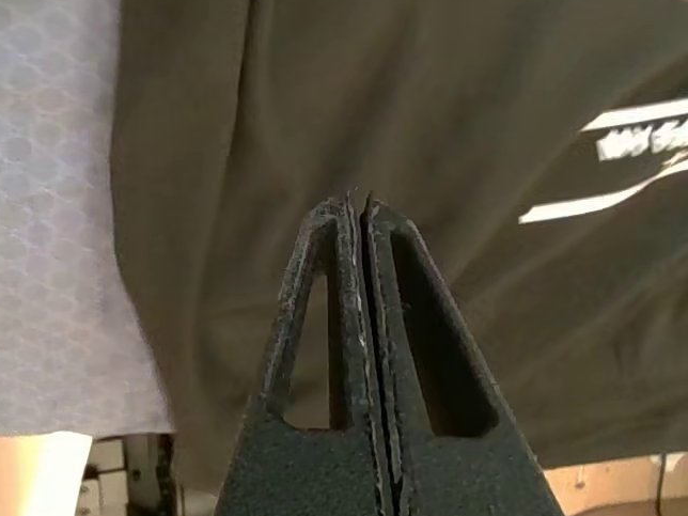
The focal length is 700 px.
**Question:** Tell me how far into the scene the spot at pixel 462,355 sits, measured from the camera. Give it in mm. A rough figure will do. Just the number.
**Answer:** 95

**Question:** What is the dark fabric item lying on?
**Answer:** The dark fabric item is lying on a pale, patterned surface.

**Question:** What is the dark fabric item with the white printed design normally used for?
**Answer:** Wearing as clothing

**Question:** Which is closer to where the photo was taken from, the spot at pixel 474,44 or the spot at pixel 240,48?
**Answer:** spot at pixel 240,48

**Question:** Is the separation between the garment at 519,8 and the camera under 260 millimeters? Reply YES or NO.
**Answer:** YES

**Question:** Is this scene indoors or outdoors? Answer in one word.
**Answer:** Indoors

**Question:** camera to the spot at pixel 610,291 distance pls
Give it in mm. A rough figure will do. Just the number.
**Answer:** 236

